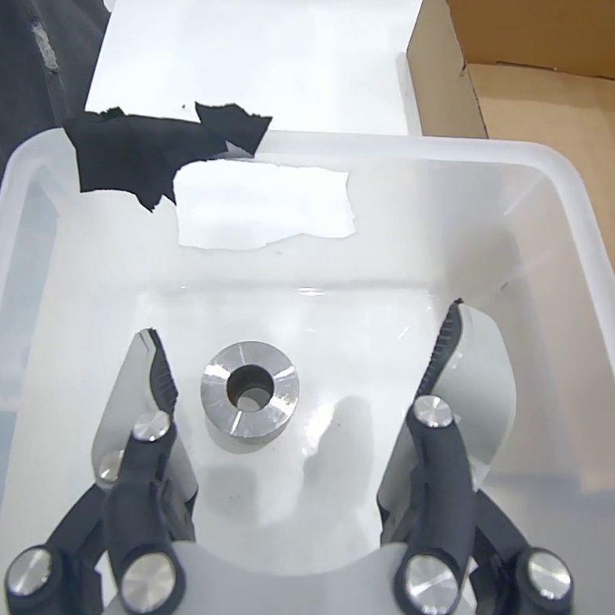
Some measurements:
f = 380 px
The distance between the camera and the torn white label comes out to 155 mm.
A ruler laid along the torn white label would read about 71 mm.
